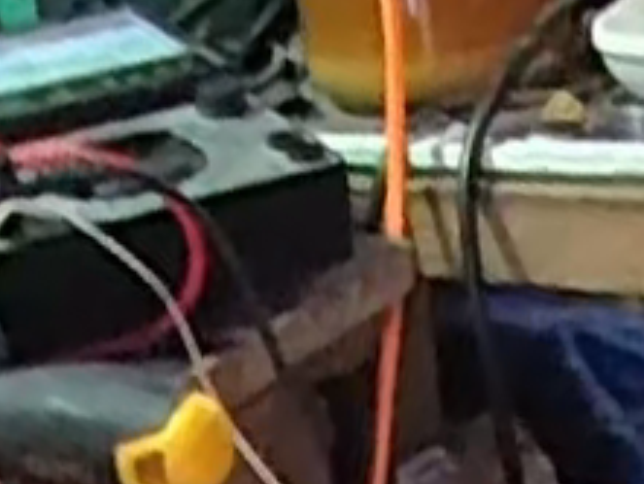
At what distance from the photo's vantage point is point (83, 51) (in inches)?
25.25

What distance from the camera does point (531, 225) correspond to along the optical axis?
60.4cm

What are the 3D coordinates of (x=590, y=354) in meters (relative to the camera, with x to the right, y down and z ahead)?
(0.127, 0.053, 0.955)

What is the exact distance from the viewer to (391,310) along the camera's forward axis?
0.604m

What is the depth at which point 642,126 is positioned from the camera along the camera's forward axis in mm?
599

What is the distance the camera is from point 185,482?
0.442m

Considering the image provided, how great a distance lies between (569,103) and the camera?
636 mm

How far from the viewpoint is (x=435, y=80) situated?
2.189 ft

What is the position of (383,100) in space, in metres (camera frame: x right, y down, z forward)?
(0.020, -0.045, 0.644)

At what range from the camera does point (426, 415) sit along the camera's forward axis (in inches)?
29.62

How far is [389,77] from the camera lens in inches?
25.17

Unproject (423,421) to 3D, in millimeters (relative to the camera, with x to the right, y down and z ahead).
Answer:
(38, 67, 755)
